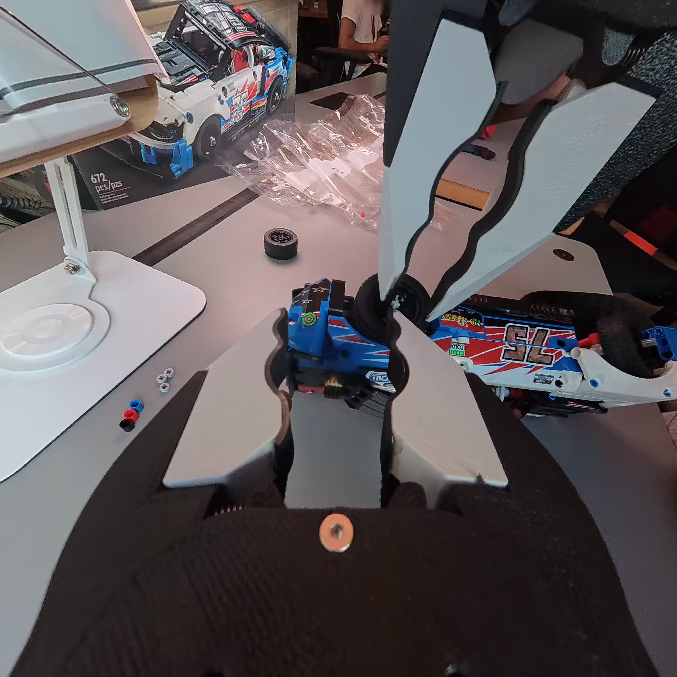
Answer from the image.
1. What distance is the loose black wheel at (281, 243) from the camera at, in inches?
14.4
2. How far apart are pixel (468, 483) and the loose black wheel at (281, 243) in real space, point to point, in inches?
13.9
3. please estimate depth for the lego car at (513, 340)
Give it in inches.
7.0
